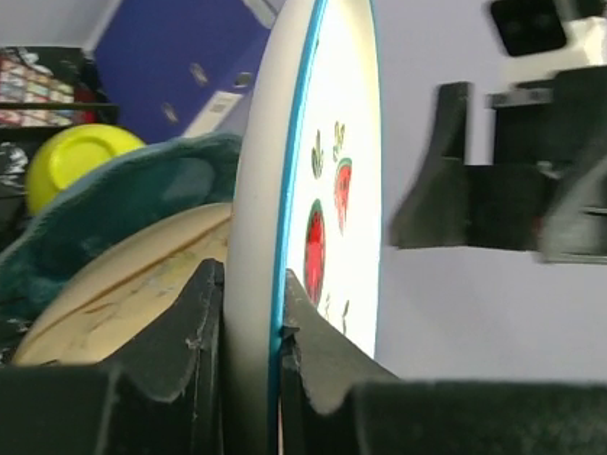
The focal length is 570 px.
Q: the depth at point x=591, y=206?
A: about 26.6 cm
Q: Let me know the depth of point x=228, y=63.
A: about 73.1 cm
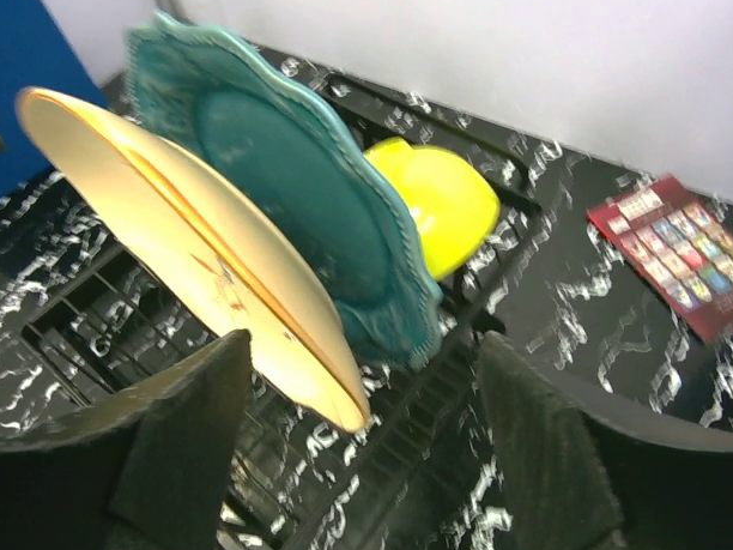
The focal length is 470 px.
Q: the depth at point x=119, y=476?
A: about 7.0 cm
Q: Let me know the depth of point x=642, y=62.
A: about 53.6 cm
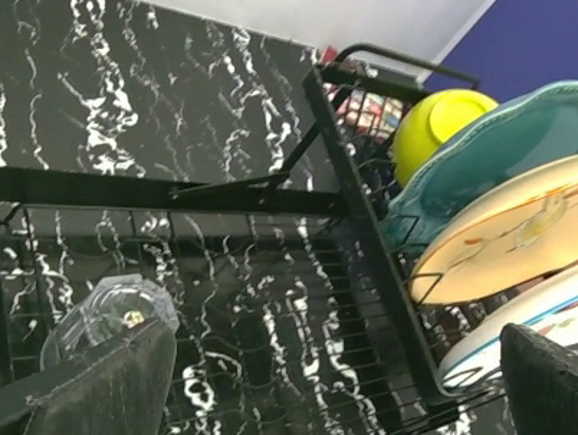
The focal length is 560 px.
Q: the depth at point x=551, y=9?
A: about 79.1 cm
Q: Let me know the depth of point x=535, y=124.
A: about 36.3 cm
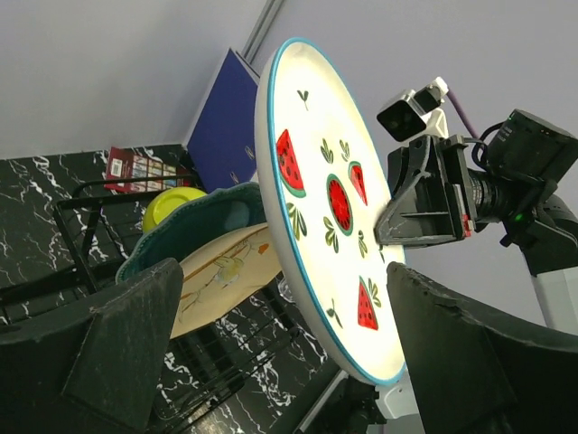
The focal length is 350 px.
Q: the depth at point x=50, y=110?
A: about 66.7 cm
Q: Let me know the depth of point x=420, y=80.
A: about 71.7 cm
